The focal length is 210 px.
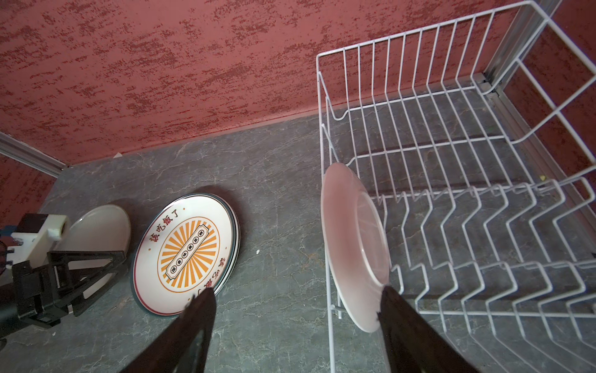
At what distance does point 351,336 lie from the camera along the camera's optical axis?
0.28 m

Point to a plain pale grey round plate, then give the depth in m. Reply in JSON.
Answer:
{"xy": [96, 226], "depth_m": 0.490}

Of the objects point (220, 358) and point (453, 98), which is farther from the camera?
point (453, 98)

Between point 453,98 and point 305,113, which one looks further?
point 305,113

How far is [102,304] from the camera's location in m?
0.40

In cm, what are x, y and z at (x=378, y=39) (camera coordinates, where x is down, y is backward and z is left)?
(-23.1, -36.2, -14.5)

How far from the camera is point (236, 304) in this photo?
0.34m

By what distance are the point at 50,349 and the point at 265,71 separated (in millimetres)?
631

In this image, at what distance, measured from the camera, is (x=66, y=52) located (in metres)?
0.38

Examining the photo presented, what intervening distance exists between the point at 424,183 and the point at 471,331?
0.19m

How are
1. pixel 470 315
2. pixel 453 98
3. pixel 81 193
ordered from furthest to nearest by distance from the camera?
pixel 81 193, pixel 453 98, pixel 470 315

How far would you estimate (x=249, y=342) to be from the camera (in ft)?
1.02

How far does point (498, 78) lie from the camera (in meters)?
0.37

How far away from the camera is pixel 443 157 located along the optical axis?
13.81 inches

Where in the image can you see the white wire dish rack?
(419, 61)

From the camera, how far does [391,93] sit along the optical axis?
44.1 cm

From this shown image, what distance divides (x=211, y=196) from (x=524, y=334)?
1.592 feet

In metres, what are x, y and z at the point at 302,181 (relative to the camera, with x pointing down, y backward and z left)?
(0.001, -0.412, -0.016)

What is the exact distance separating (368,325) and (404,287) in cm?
12.2
